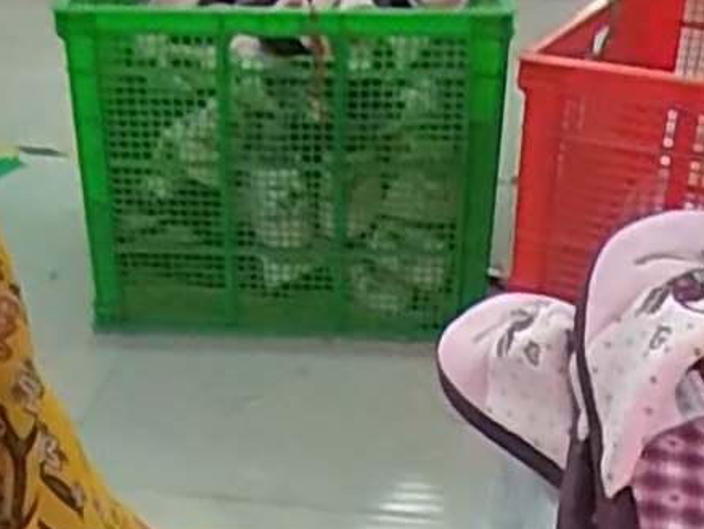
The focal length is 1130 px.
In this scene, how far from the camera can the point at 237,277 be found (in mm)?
1698

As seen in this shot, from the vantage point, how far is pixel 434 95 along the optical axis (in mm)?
1564

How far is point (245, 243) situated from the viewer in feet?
5.493

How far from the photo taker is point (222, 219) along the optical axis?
5.430 feet

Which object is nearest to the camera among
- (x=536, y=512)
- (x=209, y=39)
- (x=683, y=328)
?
(x=683, y=328)

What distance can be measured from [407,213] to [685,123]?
474mm

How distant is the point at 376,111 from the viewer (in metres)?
1.574

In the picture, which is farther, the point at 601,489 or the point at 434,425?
the point at 434,425

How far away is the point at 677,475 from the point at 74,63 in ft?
4.153

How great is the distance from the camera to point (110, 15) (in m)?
1.536

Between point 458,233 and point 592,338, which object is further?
point 458,233

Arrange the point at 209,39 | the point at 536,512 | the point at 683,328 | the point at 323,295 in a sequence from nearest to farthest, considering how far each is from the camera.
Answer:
1. the point at 683,328
2. the point at 536,512
3. the point at 209,39
4. the point at 323,295

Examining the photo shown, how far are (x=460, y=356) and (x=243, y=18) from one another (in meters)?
0.956

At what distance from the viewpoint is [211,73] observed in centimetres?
155.2

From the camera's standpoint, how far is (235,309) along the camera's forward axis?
5.627 feet

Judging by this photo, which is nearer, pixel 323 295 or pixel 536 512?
pixel 536 512

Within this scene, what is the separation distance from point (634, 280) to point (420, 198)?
1.097 m

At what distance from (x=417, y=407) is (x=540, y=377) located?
0.993 metres

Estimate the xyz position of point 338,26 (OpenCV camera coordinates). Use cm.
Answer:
(-1.8, -30.8, 147.9)

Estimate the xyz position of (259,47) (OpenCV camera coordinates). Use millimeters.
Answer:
(-125, -293, 1538)

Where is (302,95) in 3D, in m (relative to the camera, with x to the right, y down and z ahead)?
(-0.067, -0.230, 1.551)

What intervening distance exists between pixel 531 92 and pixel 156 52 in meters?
0.534

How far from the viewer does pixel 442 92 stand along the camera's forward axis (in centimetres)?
155.6
